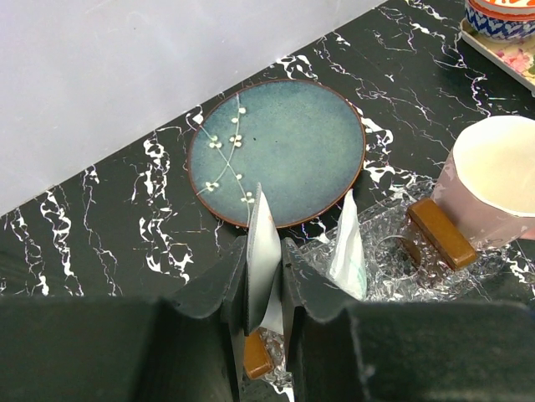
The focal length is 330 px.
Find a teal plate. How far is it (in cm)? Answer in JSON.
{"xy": [288, 136], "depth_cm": 41.0}
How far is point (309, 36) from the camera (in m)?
0.484
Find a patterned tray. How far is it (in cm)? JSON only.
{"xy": [513, 58], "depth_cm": 40.3}
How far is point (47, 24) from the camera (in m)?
0.317
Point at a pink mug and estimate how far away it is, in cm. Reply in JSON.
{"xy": [483, 190], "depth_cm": 22.4}
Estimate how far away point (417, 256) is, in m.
0.260
